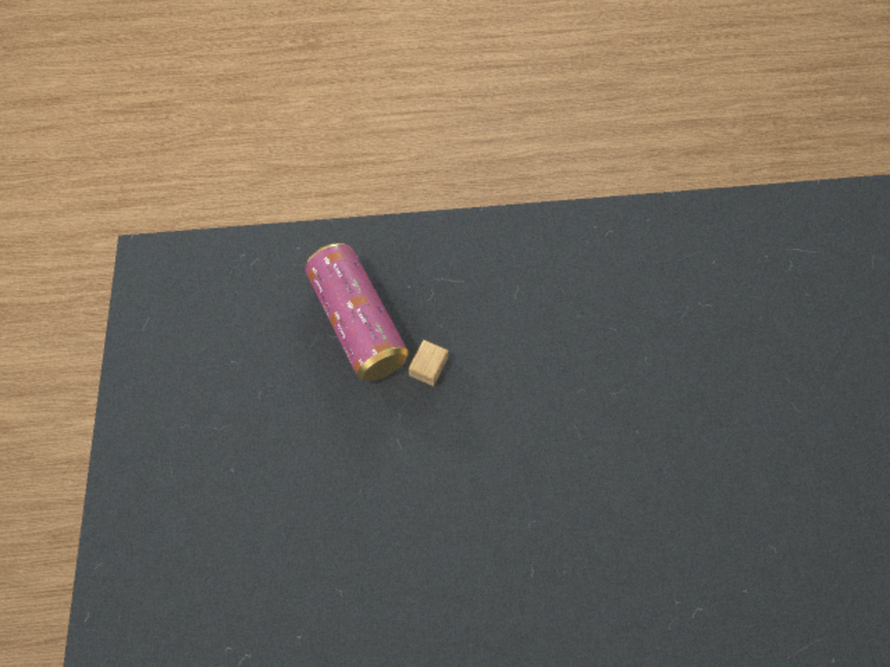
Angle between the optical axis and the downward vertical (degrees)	24
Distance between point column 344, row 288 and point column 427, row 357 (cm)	10.3
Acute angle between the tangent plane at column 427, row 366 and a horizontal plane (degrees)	1
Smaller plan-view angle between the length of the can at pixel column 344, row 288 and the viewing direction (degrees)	27
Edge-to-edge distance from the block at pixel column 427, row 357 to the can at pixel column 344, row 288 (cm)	0.6
